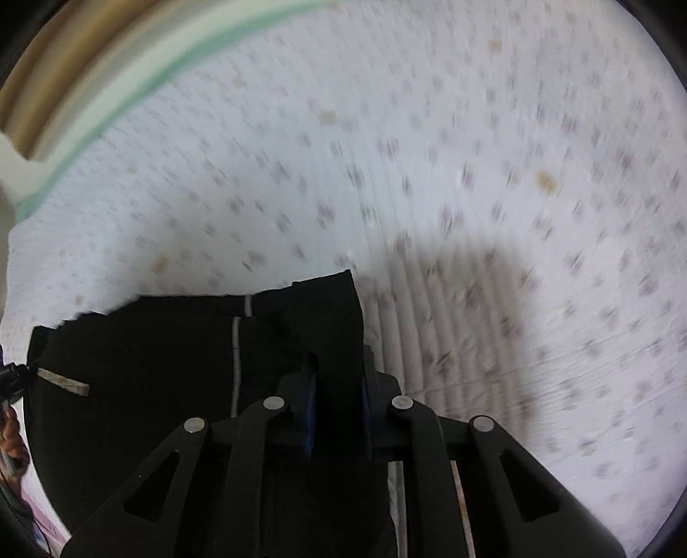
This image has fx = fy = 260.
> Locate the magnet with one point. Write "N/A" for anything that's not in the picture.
N/A
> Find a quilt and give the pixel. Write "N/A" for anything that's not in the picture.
(472, 171)
